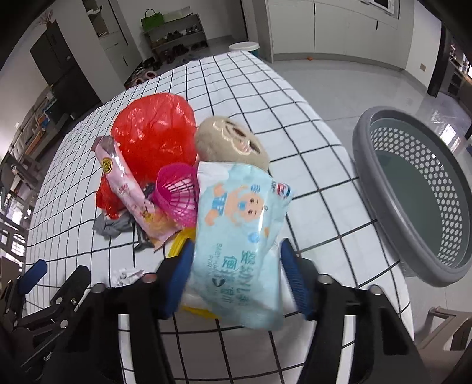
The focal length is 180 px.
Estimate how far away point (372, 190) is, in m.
0.132
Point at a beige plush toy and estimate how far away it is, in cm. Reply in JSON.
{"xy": [220, 139], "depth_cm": 13.4}
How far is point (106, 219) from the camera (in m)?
0.184
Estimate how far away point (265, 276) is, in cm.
9.8
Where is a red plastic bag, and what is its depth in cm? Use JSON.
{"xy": [155, 130], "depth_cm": 14.7}
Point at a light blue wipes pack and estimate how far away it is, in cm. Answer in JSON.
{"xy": [235, 273], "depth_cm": 9.3}
